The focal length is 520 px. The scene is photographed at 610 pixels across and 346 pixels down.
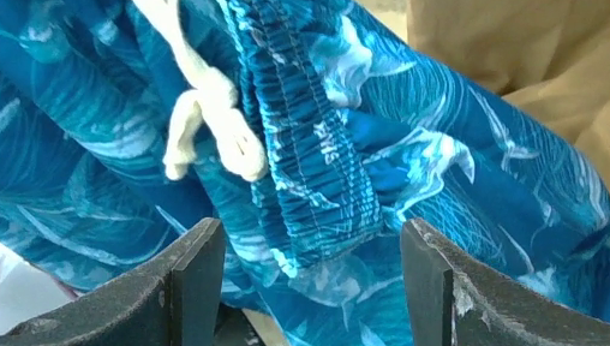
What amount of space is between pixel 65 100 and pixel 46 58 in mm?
18

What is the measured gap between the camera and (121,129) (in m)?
0.216

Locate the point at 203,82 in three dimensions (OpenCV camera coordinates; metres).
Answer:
(-0.036, -0.032, 0.186)

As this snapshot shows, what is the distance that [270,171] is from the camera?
0.185 metres

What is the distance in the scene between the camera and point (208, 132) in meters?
0.209

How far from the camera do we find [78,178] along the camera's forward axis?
26.0 centimetres

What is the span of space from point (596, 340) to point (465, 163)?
0.161 m

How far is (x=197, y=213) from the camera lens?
246mm

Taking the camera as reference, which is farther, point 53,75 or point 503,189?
point 503,189

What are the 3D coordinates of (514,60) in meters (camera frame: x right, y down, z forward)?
(0.163, -0.087, 0.399)

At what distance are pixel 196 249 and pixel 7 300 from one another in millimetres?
735

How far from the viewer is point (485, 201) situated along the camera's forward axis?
225mm

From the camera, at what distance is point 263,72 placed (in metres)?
0.171

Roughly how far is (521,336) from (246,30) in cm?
13.0

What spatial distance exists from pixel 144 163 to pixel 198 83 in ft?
0.190

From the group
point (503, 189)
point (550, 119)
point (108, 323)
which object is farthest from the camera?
point (550, 119)

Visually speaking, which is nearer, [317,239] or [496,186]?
[317,239]

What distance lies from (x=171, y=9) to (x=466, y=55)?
29.0cm

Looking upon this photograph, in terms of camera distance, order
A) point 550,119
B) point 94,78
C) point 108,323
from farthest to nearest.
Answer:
point 550,119
point 94,78
point 108,323

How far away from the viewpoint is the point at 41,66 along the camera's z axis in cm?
19.4

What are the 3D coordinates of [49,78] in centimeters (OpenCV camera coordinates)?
(-9.6, -3.5, 19.8)

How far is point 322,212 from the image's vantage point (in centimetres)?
18.5

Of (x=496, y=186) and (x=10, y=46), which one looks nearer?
(x=10, y=46)
